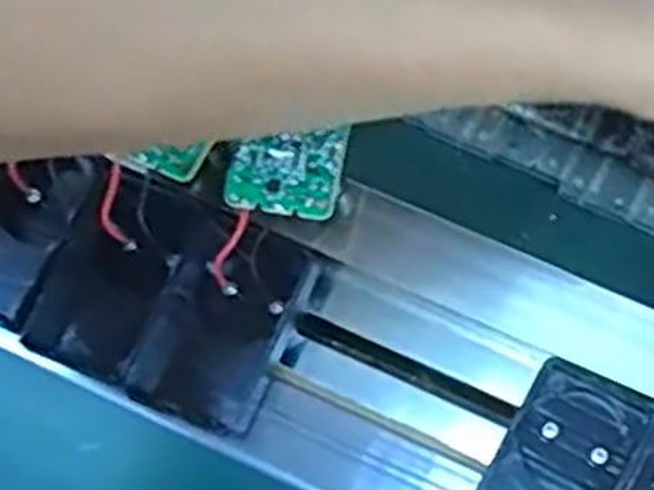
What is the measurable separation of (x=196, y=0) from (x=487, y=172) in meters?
0.189

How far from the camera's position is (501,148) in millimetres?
413

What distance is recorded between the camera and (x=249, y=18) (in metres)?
0.256

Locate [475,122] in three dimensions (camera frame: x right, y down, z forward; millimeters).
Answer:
(66, -53, 414)

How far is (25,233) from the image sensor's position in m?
0.397

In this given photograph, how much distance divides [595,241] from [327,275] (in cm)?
11.9

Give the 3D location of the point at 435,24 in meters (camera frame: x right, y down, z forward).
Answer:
(0.031, -0.059, 0.261)

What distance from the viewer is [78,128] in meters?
0.274

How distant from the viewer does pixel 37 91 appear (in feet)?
0.865

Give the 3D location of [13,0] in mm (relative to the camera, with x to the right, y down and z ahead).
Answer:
(-71, -57, 252)

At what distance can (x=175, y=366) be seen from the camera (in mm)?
351

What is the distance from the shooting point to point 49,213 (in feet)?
1.305

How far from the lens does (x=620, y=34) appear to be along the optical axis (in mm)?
261

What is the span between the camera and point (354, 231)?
36.8 centimetres
